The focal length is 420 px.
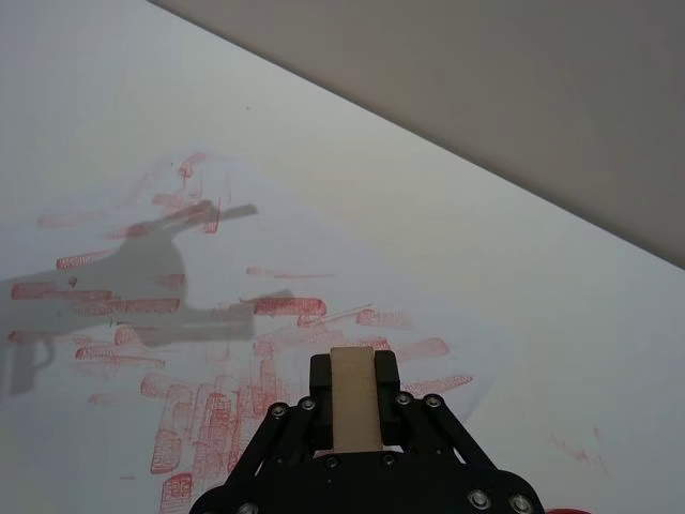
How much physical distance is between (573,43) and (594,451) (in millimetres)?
251

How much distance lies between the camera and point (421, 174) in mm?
356

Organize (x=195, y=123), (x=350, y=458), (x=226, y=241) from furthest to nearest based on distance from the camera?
(x=195, y=123), (x=226, y=241), (x=350, y=458)

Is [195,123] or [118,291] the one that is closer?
[118,291]

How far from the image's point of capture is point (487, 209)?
33.3 centimetres

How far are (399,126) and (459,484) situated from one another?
360 millimetres

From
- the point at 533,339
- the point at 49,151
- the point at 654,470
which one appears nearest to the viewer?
the point at 654,470

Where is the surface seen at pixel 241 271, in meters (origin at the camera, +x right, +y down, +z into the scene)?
(-0.062, 0.009, 0.265)

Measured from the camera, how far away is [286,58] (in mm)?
466

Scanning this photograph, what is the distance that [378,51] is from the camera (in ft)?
1.257

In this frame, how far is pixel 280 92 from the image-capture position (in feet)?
1.402

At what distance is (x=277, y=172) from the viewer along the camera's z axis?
0.339 metres

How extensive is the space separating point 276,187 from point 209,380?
162 mm

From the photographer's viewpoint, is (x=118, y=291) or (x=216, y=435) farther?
(x=118, y=291)

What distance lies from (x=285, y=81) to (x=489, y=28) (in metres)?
0.216

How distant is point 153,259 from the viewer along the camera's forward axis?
0.265 meters

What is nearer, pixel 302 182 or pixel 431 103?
pixel 302 182

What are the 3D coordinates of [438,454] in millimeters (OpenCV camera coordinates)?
(26, 53, 112)

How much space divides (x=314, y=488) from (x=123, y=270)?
20.6 centimetres

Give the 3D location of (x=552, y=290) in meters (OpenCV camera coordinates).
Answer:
(0.143, 0.022, 0.283)

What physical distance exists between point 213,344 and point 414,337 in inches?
4.48

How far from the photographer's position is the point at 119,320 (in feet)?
0.765

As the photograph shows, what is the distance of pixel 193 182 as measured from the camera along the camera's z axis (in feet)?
1.050
